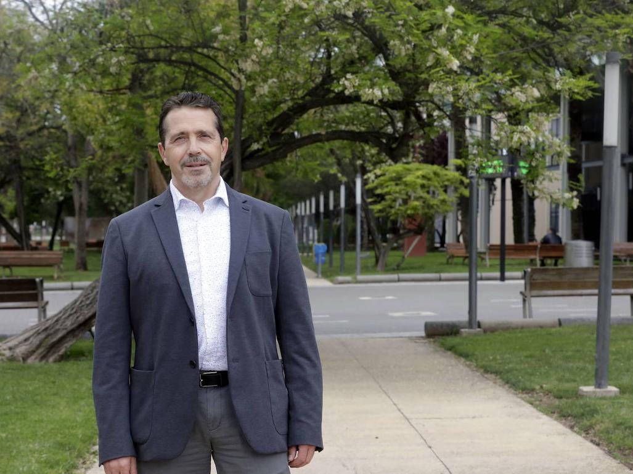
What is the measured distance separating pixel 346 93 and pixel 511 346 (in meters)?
3.58

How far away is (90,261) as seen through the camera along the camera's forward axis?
41435 mm

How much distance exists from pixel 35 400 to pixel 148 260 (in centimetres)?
588

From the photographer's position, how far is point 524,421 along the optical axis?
7.78m

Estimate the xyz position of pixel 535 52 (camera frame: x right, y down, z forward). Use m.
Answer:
(2.73, -2.30, 12.67)

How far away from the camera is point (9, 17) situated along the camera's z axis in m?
23.5

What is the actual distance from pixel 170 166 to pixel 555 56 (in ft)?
33.4

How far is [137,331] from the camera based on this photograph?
3.14 m

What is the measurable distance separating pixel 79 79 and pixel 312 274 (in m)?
17.8

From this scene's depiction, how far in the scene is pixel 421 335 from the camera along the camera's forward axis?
46.8ft

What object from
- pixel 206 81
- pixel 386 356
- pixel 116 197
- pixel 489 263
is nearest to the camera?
pixel 386 356

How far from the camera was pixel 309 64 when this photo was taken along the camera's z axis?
13.2 metres

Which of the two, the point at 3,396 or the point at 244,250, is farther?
the point at 3,396

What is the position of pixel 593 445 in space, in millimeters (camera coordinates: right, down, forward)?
(1881, 1418, 6915)

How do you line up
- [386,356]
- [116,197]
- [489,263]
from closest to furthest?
[386,356]
[489,263]
[116,197]

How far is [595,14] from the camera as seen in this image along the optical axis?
12.3m

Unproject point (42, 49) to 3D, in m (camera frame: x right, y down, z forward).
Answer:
(-3.87, -2.65, 14.30)

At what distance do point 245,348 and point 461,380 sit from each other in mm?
7218

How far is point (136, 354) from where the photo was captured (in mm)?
3139

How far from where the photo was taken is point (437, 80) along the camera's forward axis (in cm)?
1128

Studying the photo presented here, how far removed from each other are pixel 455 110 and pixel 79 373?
17.5 ft

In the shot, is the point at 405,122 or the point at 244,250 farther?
the point at 405,122

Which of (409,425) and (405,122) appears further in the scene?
(405,122)
